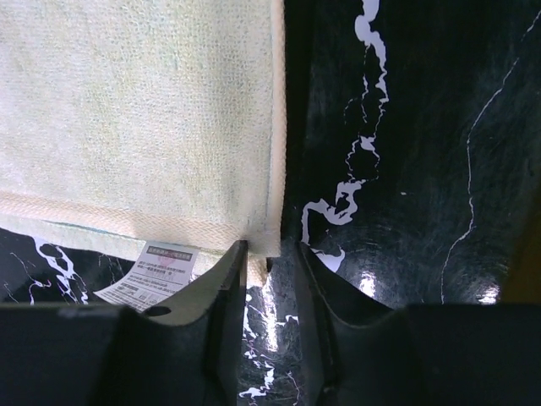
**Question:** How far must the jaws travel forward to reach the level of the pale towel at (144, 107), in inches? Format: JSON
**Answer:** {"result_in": 1.2}

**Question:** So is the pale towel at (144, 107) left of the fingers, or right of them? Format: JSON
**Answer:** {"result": "left"}

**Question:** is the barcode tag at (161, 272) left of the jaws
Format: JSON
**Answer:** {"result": true}

